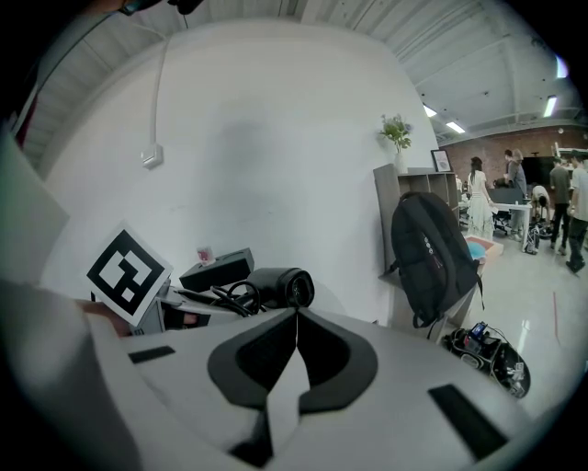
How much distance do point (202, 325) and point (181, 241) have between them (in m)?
0.534

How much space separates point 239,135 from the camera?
0.477 metres

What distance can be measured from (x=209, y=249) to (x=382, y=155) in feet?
3.146

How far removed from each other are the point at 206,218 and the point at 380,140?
38.51 inches

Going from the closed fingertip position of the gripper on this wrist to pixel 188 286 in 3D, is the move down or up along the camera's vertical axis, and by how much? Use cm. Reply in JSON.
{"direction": "down", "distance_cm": 11.3}

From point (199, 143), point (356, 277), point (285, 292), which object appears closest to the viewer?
point (285, 292)

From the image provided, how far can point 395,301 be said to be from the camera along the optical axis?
0.767m

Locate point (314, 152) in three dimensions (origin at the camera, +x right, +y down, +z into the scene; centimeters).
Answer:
(8.2, -37.7, 55.8)

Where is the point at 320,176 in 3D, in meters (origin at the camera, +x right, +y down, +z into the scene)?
(0.106, -0.270, 0.579)

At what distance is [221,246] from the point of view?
532mm

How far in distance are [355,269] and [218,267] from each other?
25.02 inches

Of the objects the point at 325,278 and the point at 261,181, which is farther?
the point at 325,278

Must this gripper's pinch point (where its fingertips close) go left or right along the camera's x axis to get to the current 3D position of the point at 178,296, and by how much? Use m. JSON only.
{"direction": "left", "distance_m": 0.132}

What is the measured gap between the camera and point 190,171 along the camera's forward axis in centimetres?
45.6

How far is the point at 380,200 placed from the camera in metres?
0.652

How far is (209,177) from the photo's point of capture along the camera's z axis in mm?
479

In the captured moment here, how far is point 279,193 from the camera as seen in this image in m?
0.554

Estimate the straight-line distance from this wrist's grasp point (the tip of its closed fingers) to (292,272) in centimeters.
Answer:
8.8

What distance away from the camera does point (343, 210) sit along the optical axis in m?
0.628

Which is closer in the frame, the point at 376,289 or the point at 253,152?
the point at 253,152

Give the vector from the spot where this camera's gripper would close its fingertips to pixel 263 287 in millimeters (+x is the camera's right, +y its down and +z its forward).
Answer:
(-45, 26, 101)

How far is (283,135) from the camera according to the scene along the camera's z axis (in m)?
0.517

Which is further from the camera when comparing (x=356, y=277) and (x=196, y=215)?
(x=356, y=277)

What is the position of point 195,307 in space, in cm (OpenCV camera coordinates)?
(-11.1, 7.7, 12.3)

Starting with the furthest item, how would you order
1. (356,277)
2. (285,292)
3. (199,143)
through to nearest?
(356,277), (199,143), (285,292)

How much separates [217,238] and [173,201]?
0.253 meters

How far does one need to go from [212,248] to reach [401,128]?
1.017m
